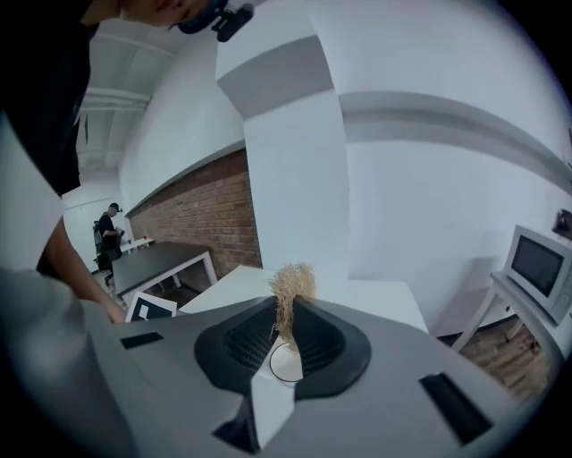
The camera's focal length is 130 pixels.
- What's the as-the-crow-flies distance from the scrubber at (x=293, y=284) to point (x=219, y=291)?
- Straight-line distance, the scrubber at (x=293, y=284) to point (x=219, y=291): 53.5 centimeters.
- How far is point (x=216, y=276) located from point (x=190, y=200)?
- The actual distance between point (x=216, y=276) and point (x=190, y=200) is close to 75.0 centimeters.
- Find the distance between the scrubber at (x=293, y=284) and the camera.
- The scrubber at (x=293, y=284) has a depth from the camera of 10.7 centimeters.
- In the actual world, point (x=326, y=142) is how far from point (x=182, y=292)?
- distance from point (x=326, y=142) to point (x=182, y=292) is roughly 201.0 centimeters
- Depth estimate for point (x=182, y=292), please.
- As far as I can tell, point (x=182, y=292) is 133.0 centimeters from the camera.
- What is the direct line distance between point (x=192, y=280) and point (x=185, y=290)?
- Point (x=185, y=290) lies at a distance from point (x=192, y=280) of about 31.2 centimeters.
